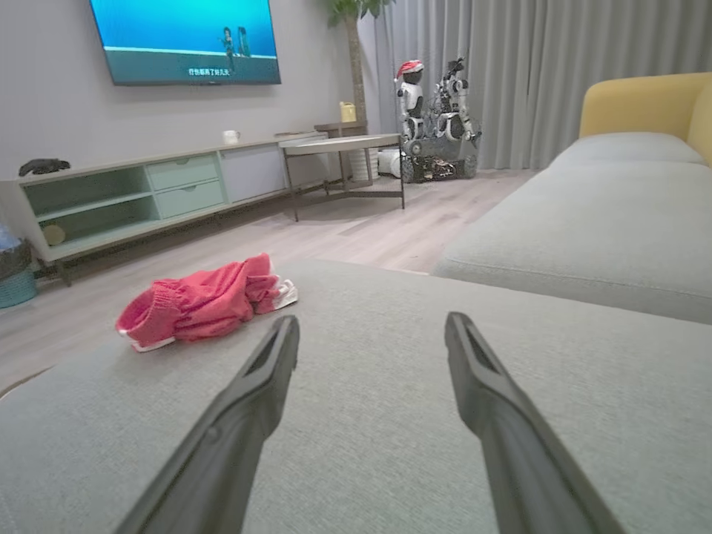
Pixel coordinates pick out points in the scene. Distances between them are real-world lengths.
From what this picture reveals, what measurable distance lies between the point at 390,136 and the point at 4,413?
219.5 cm

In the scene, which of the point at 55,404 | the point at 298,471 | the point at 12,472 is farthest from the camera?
the point at 55,404

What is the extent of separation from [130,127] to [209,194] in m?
0.54

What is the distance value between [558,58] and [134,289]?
3543 millimetres

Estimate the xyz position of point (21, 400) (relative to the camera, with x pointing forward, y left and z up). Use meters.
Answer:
(0.362, 0.341, -0.136)

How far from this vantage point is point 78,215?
1875 millimetres

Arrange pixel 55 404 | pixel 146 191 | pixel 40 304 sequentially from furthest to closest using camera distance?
pixel 146 191, pixel 40 304, pixel 55 404

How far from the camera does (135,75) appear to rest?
2.08 meters

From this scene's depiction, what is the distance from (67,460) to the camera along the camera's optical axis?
276 millimetres

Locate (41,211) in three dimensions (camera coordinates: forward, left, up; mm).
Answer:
(1726, 1457, 260)

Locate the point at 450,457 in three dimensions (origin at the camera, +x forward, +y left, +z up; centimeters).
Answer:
(21.6, -5.9, -11.8)

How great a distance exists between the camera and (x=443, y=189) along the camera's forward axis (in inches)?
115.32

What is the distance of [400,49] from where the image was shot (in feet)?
12.46

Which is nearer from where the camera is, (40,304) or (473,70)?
(40,304)

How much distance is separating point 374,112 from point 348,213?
201.6 cm

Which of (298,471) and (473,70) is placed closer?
(298,471)

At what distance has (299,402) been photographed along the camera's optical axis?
284mm

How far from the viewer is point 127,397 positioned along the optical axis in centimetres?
32.9

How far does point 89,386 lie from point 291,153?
6.863 ft

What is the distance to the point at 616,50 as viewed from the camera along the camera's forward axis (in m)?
2.84

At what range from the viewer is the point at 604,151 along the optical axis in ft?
5.06

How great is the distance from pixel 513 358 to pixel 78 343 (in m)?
1.39

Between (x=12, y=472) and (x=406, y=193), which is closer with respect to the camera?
(x=12, y=472)
